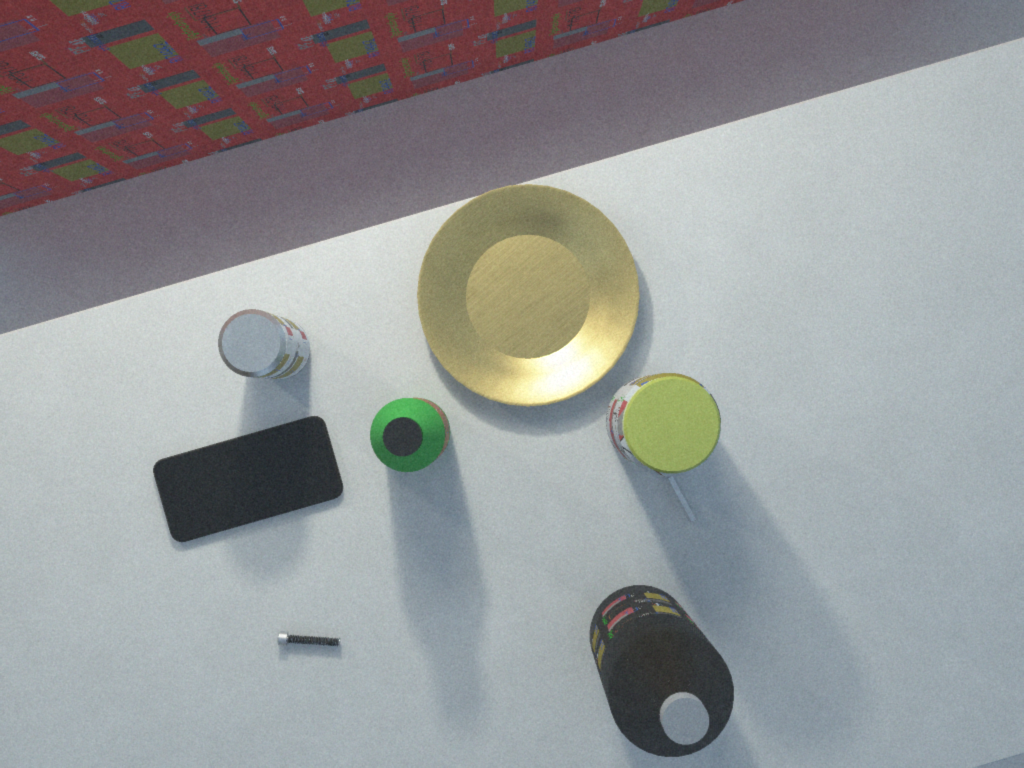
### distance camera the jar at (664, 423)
102.7 centimetres

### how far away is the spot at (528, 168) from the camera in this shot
199.6 centimetres

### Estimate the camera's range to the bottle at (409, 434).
102.8 centimetres

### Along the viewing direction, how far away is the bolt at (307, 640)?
117.0 centimetres

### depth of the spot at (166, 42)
144.3 centimetres

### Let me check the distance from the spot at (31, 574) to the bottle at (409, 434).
39.4 centimetres

